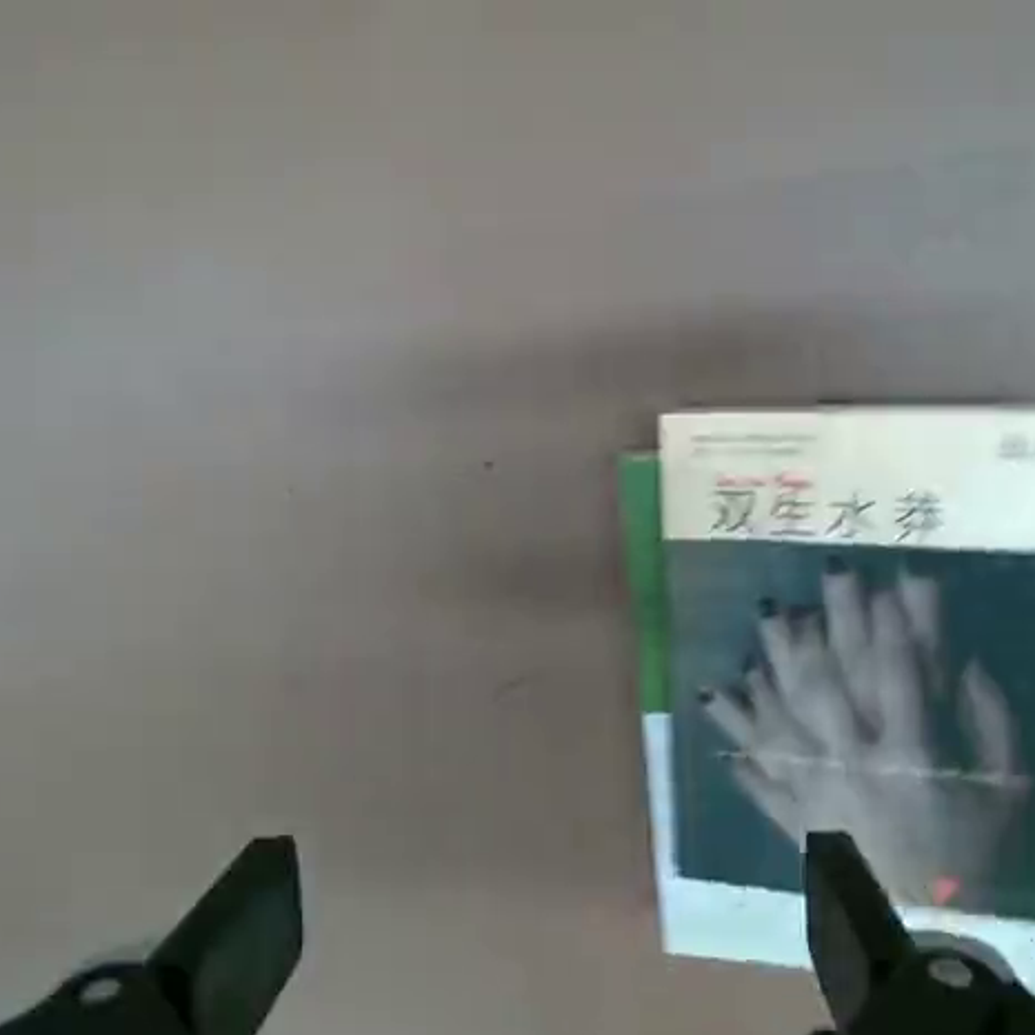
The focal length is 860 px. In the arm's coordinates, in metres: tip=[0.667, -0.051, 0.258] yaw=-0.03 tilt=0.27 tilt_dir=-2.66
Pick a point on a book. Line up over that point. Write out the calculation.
Book: at (887, 578)
Going straight down, the gripper lands at: (703, 554)
Offset right in the image ≈ 0.071 m
Offset up in the image ≈ -0.005 m
Image right, in the arm's axes = (cos(yaw), sin(yaw)) = (cos(-0.03), sin(-0.03)) = (1.000, -0.030)
Image up, in the arm's axes = (-sin(yaw), cos(yaw)) = (0.030, 1.000)
Move = offset right · image right + offset up · image up = 0.071 · (1.000, -0.030) + (-0.005) · (0.030, 1.000) = (0.071, -0.007) m
Goal = tip + move = (0.667, -0.051) + (0.071, -0.007) = (0.738, -0.058) m
Distance to move = √(0.071² + (-0.007)²) = 0.071 m
Lined up before moving (within 0.02 m)? 0.071 ≥ 0.02, so no
